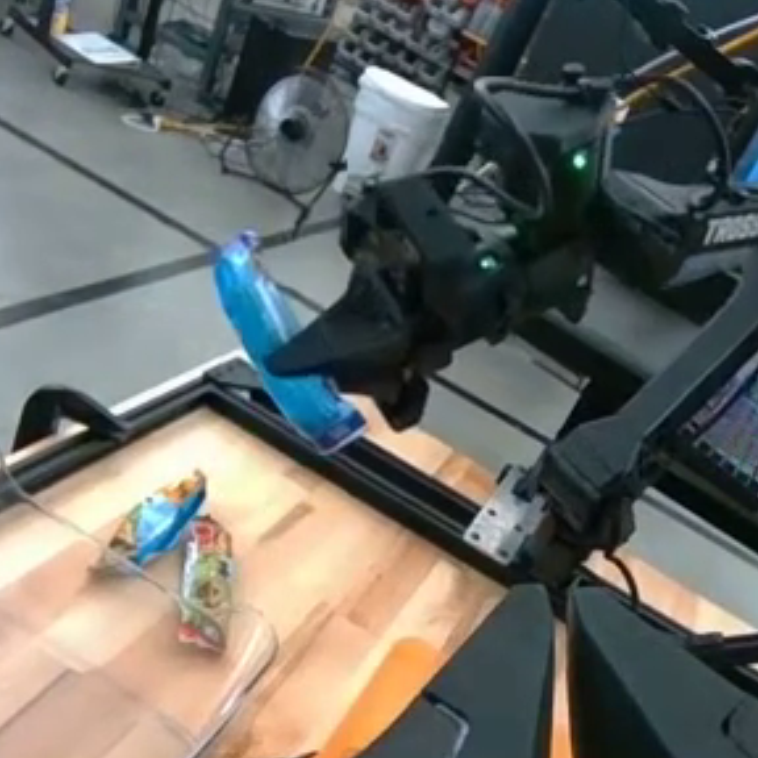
Question: Planning a pinch grasp: is the fan at <301, 125> narrower than the 0.57 m finger gap?
Answer: Yes.

